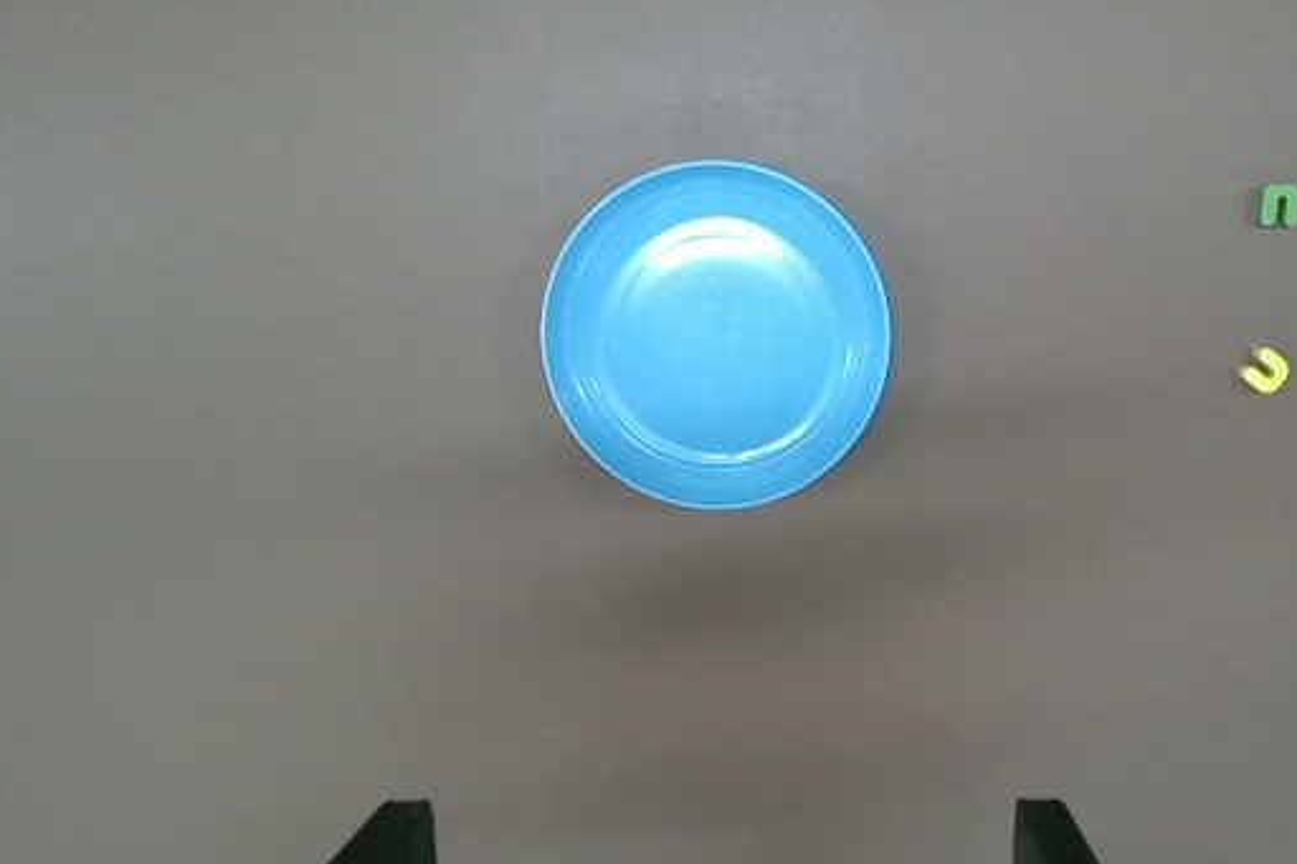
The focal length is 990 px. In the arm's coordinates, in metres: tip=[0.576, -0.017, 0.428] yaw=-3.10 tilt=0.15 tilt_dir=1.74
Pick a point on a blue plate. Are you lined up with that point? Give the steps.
Blue plate: pixel (715, 333)
Spot straight below the gripper: (757, 382)
Gap right in the picture ≈ -0.024 m
Gap up in the picture ≈ 0.030 m
Picture right, in the arm's axes = (cos(yaw), sin(yaw)) = (cos(-3.10), sin(-3.10)) = (-0.999, -0.042)
Picture up, in the arm's axes = (-sin(yaw), cos(yaw)) = (0.042, -0.999)
Move = gap right × picture right + gap up × picture up = -0.024 × (-0.999, -0.042) + 0.030 × (0.042, -0.999) = (0.025, -0.029) m
Target = tip + move = (0.576, -0.017) + (0.025, -0.029) = (0.601, -0.046) m
Distance to move = √(0.025² + (-0.029)²) = 0.038 m
Lined up (within 0.02 m)? 0.038 ≥ 0.02, so no
